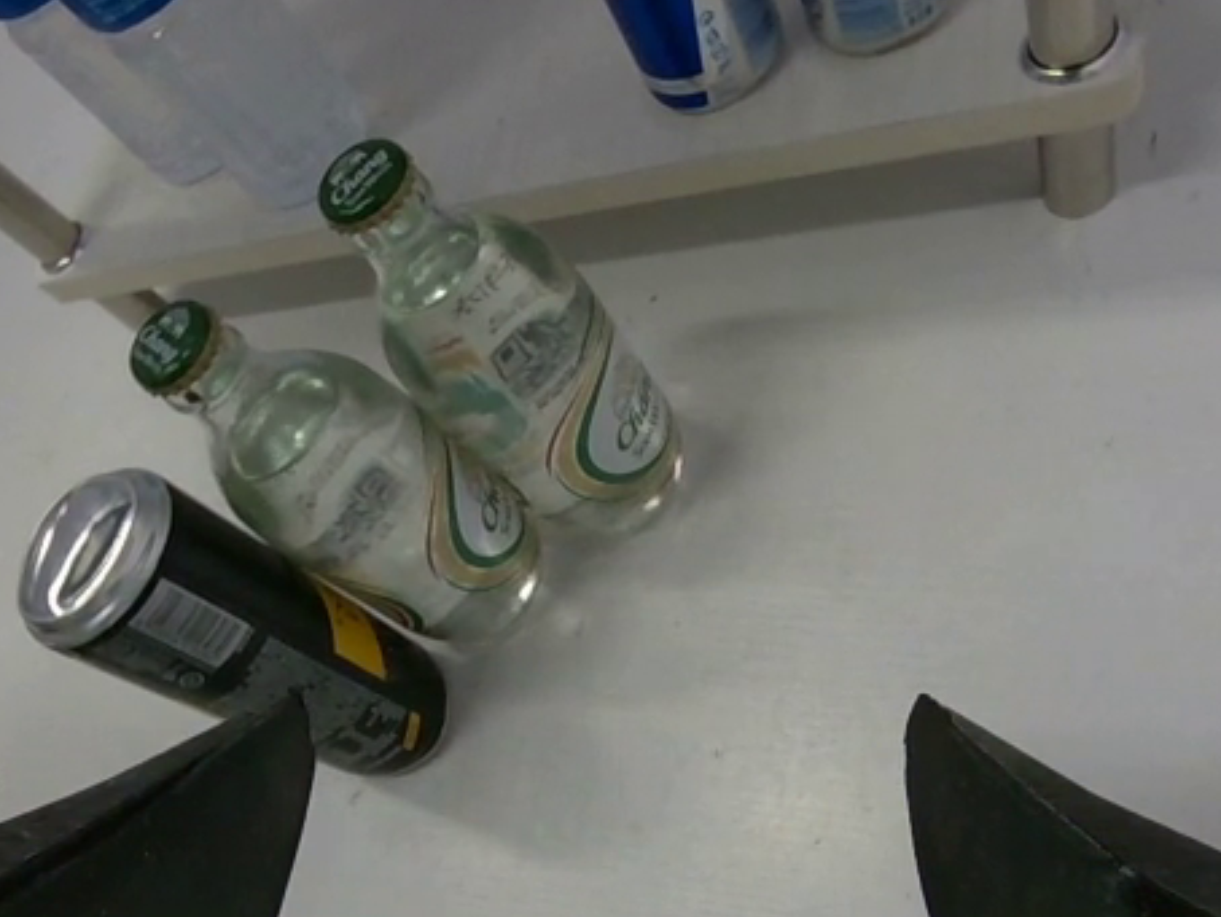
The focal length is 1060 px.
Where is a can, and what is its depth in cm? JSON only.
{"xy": [143, 587], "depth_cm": 28.1}
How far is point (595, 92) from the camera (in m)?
0.405
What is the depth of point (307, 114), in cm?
42.7
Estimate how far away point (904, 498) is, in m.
0.362
